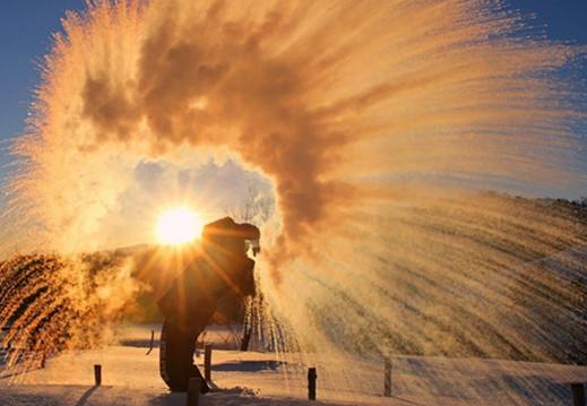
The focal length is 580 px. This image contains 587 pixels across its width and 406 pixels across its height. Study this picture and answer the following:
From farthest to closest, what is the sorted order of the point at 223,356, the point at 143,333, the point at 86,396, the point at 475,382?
the point at 143,333, the point at 223,356, the point at 475,382, the point at 86,396

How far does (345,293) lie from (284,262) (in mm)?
33166

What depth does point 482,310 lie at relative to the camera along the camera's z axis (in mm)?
48050

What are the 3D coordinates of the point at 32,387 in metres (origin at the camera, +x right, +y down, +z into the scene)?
(-8.01, 5.65, 17.50)

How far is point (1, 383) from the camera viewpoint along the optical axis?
727 inches

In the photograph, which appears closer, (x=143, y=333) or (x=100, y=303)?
(x=100, y=303)

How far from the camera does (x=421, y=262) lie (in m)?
61.3

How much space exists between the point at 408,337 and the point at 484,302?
7.37 m

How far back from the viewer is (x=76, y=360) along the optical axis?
1315 inches

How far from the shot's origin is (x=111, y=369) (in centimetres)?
2834

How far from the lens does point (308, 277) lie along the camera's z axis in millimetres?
53493

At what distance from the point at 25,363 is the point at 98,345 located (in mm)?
20044

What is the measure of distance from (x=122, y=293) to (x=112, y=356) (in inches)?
272

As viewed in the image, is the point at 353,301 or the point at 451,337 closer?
the point at 451,337

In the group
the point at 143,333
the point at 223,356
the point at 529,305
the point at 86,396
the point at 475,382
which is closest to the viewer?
the point at 86,396

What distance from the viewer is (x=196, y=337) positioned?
56.8 feet

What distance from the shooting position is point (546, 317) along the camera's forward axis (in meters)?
47.5

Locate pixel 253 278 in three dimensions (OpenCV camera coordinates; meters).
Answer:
(-1.27, 2.39, 18.31)

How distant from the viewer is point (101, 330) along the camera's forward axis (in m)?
52.3

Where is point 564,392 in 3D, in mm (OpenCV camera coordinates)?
(12278, 8610, 27769)

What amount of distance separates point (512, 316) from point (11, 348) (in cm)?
3874

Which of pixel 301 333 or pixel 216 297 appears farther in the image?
pixel 301 333

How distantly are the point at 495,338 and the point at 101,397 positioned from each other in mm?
36915
